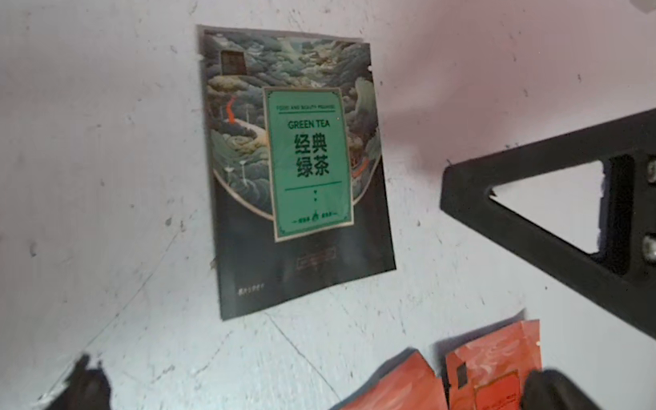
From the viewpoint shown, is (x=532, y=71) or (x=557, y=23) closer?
(x=532, y=71)

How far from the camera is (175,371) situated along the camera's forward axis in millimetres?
171

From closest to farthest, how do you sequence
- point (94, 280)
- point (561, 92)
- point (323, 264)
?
point (94, 280) → point (323, 264) → point (561, 92)

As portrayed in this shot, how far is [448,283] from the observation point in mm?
261

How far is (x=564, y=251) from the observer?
0.577ft

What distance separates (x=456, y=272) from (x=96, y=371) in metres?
0.17

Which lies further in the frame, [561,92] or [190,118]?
[561,92]

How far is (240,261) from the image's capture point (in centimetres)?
18.4

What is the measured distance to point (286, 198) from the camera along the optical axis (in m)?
0.20

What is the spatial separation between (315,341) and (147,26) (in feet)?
0.39

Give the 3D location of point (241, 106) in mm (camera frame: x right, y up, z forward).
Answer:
(-30, 33, 185)

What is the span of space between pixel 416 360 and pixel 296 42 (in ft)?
0.43

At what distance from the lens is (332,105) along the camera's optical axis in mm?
212

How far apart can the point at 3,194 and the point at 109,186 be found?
0.03 meters

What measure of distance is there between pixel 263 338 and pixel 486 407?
0.417 ft

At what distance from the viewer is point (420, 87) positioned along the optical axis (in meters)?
0.25

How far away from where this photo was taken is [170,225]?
0.17m

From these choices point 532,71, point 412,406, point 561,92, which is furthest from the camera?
point 561,92

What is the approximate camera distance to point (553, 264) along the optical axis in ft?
0.58

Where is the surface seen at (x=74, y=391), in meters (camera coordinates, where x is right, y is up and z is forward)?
(-0.040, -0.026, 0.090)

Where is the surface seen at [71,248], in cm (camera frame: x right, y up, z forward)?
(-7.0, -1.0, 15.0)

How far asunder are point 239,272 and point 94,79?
7.4 cm

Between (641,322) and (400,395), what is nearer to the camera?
(641,322)
